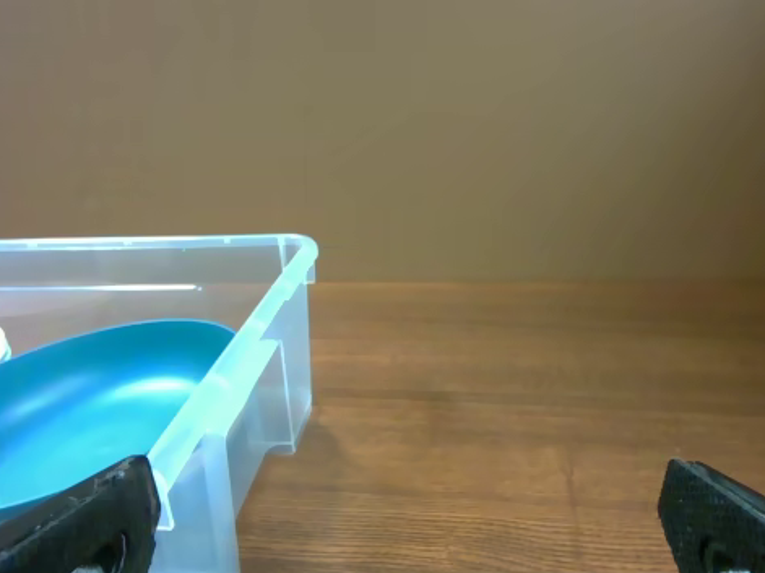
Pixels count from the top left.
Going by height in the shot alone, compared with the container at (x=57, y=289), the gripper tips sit lower.
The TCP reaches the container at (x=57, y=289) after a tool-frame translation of 29.5 centimeters to the left, 10.3 centimeters down and 30.8 centimeters forward.
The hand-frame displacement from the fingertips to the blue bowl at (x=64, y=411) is 25.9 centimeters to the left, 16.4 centimeters down and 23.1 centimeters forward.
